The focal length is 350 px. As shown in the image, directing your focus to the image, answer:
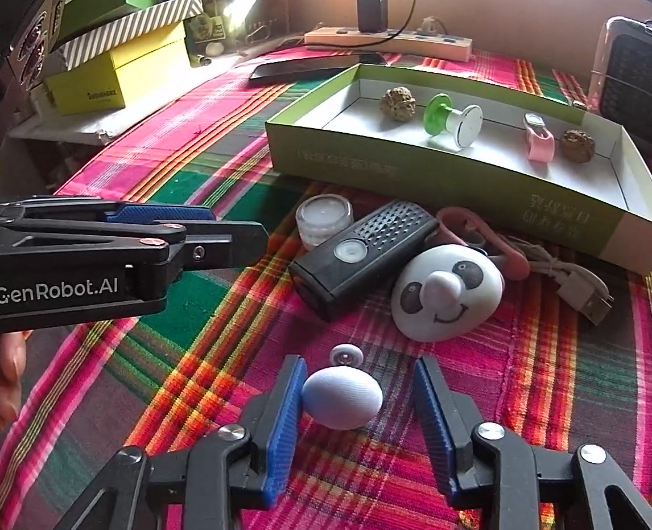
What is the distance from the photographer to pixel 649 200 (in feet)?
0.47

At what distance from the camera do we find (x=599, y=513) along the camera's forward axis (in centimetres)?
3.9

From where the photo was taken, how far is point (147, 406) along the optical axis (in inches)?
4.89

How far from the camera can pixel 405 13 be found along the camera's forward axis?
0.51 meters

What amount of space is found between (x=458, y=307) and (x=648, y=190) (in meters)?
0.17

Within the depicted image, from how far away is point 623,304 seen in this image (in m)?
0.13

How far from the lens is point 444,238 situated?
0.487 ft

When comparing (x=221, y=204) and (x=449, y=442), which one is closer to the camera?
(x=449, y=442)

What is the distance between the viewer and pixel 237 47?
535 mm

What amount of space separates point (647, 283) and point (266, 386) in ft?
0.68

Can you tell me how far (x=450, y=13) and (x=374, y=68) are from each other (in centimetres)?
37.8

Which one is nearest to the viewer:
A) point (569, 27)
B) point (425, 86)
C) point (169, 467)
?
point (169, 467)

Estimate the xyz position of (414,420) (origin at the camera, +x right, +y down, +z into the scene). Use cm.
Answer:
(3.1, 5.5, 11.3)

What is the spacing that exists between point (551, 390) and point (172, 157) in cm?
30.2

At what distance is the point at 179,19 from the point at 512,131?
46.0cm

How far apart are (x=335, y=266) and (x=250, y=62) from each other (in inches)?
18.31

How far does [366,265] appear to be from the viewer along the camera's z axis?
0.14m

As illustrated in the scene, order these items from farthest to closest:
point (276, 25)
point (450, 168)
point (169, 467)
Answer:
point (276, 25), point (450, 168), point (169, 467)

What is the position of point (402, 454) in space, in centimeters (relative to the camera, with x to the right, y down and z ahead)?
(2.5, 6.4, 10.5)

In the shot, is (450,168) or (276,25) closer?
(450,168)

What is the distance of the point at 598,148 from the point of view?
0.22 m

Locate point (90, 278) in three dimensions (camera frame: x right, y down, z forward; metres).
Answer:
(-0.056, 0.003, 0.070)

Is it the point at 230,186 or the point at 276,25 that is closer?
the point at 230,186
